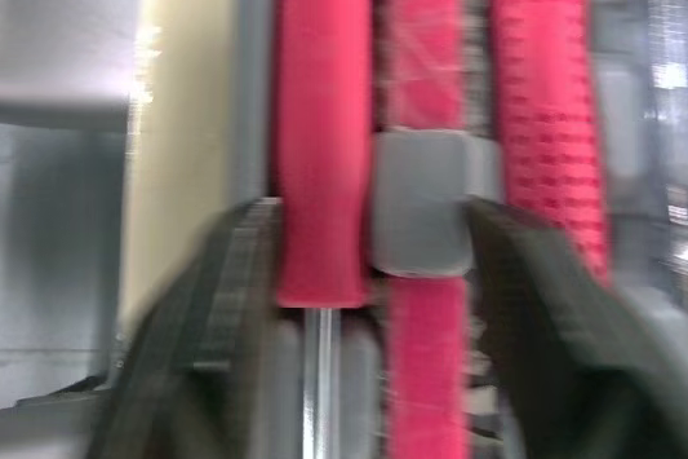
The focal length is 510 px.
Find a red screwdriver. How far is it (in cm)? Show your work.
Pixel: (320, 107)
Edges: (283, 203), (364, 203)
Span in the image = 364 − 283 = 81 px
True span ≈ 1.7 cm
Depth = focal length × true span ÷ span in the image = 510 × 1.7 ÷ 81 = 10.7 cm
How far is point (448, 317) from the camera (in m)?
0.105
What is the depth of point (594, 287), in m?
0.066
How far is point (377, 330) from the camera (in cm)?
10.7
